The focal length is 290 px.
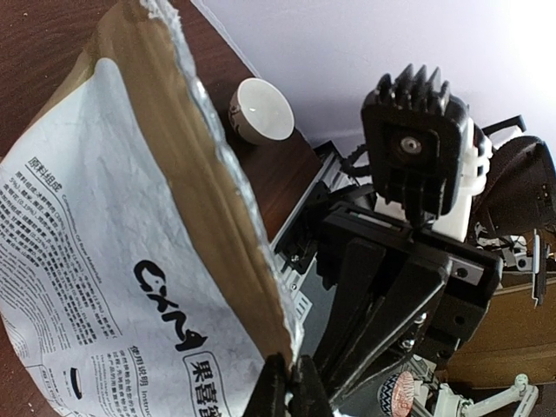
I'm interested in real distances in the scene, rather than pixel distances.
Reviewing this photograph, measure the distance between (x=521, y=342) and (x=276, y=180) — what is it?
2598 millimetres

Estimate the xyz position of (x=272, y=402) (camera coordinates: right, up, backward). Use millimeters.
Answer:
(-3, -47, -65)

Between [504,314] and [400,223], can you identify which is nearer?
[400,223]

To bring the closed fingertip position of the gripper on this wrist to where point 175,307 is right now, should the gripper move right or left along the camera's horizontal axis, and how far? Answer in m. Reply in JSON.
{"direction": "left", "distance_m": 0.043}

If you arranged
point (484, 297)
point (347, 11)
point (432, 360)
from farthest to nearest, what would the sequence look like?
point (347, 11), point (432, 360), point (484, 297)

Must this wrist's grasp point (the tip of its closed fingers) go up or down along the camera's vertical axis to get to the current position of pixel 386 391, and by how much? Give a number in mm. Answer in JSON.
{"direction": "down", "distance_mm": 319}

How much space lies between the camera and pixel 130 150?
0.295 ft

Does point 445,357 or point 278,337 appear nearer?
point 278,337

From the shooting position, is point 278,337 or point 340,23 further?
point 340,23

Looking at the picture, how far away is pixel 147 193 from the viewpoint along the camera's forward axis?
93 millimetres

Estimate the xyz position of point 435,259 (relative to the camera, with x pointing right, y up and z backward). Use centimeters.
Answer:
(6.8, -1.9, -12.0)

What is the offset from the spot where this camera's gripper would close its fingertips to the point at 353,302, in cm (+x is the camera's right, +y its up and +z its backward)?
(2.7, 1.7, -2.4)

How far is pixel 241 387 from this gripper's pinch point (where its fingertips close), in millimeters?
23

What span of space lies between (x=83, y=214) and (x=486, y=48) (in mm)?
600

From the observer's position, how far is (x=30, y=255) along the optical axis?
0.098 m

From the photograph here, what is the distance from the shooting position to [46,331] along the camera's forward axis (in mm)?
111

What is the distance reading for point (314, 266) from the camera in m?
0.519

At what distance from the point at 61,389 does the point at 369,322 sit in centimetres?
16.9

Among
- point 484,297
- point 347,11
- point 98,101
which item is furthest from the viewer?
point 347,11

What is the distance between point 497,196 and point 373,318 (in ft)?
0.399

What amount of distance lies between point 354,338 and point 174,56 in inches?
4.64

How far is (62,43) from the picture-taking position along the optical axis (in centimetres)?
28.4

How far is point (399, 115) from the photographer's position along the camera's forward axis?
0.275 feet

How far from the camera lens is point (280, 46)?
54.7 cm

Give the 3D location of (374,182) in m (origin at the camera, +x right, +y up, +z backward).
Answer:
(0.036, 0.014, -0.115)

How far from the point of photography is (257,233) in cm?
8.3

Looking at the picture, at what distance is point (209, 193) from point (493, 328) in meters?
2.865
